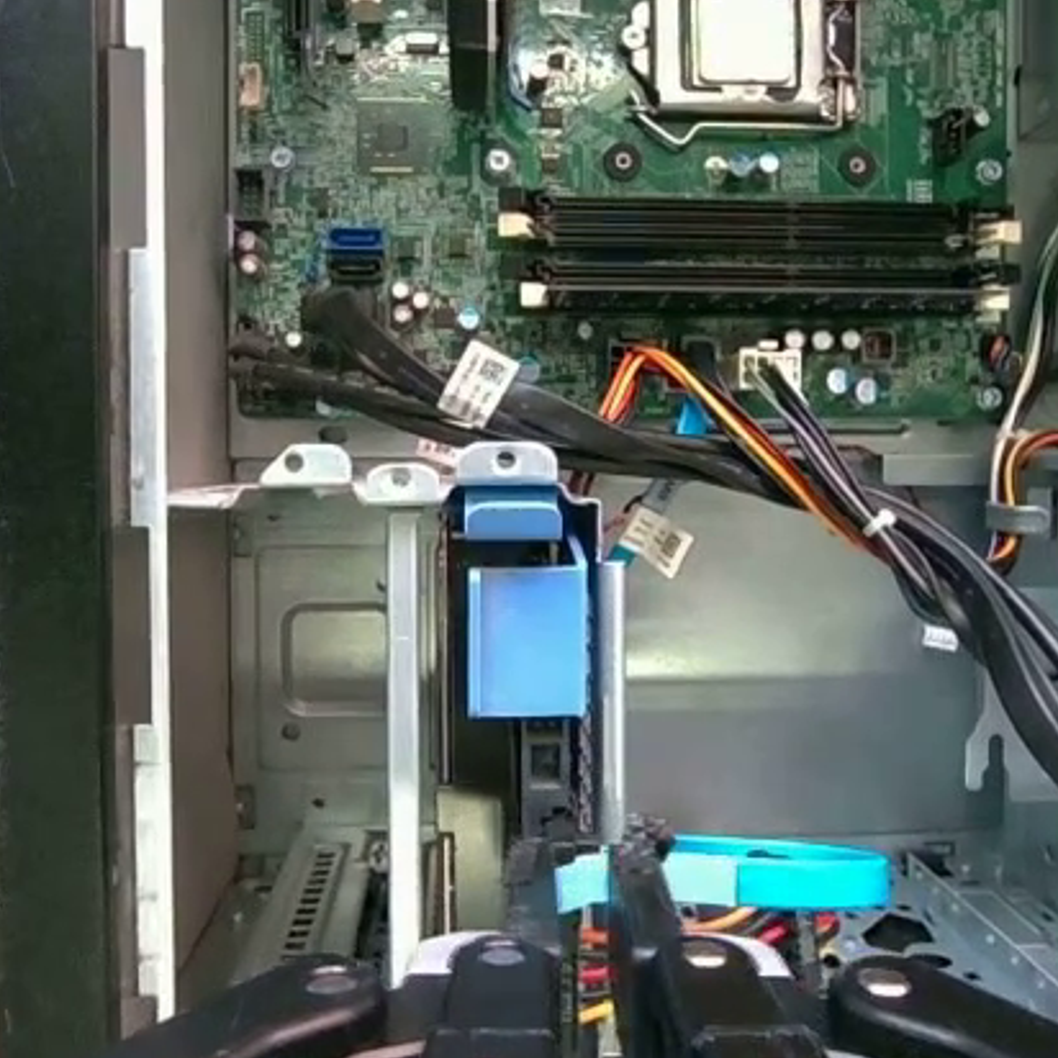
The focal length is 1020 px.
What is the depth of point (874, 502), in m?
0.272
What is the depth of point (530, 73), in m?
0.313
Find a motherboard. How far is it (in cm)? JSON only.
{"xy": [586, 109], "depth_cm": 31.6}
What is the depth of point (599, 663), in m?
0.189
